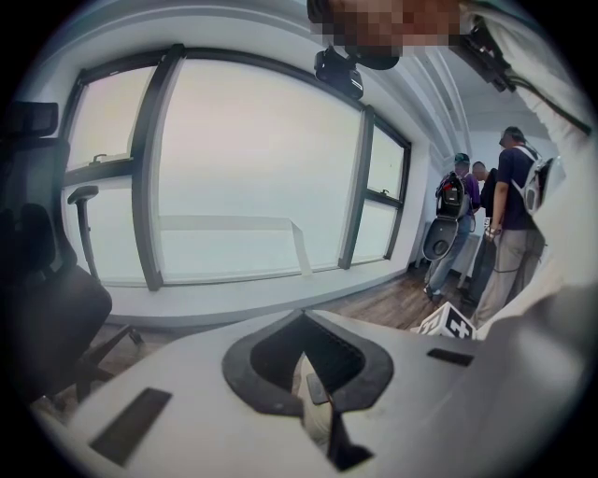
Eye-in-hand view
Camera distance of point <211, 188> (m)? about 0.771 meters
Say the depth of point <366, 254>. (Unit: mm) about 1680 millimeters
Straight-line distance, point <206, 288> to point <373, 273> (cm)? about 154.1 centimeters
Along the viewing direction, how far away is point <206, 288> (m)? about 0.823 meters
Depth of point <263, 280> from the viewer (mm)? about 1044 millimeters
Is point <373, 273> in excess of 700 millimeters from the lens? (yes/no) yes
